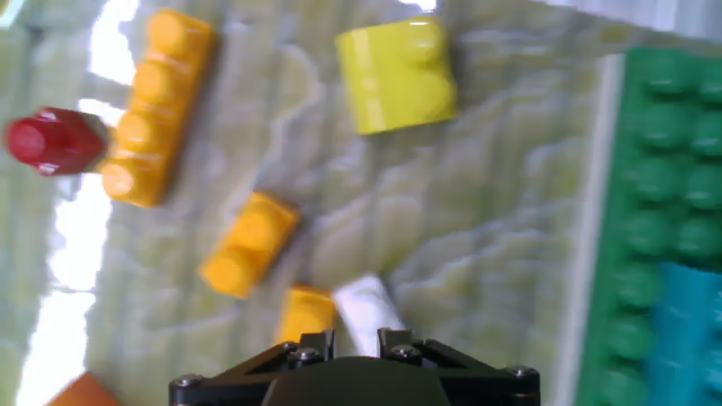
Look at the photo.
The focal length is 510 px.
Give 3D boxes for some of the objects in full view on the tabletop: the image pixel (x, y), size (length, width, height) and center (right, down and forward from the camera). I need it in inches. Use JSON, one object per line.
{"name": "yellow toy block", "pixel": [148, 138], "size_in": [4.7, 1.3, 1.5], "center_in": [-5.0, -2.3, 12.7]}

